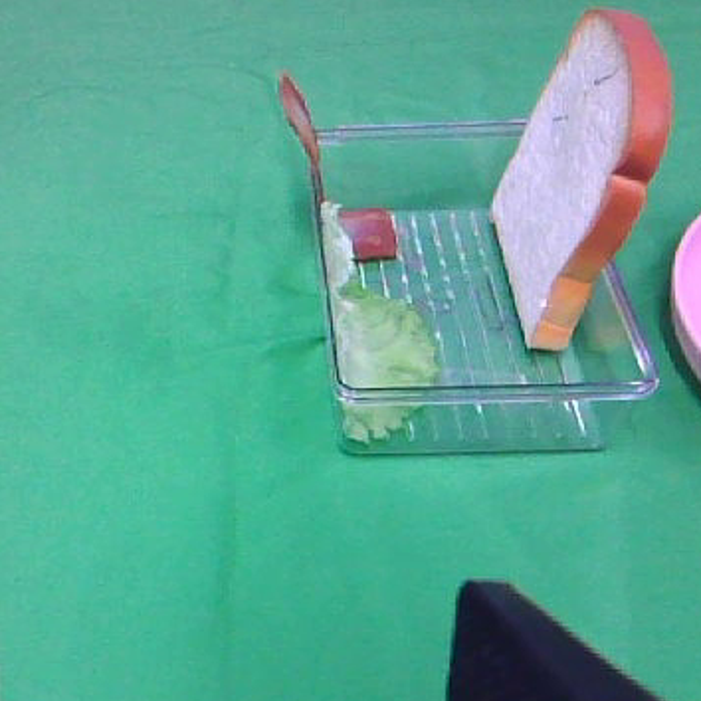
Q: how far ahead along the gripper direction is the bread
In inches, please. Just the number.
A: 13.4
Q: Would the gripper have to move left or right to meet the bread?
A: right
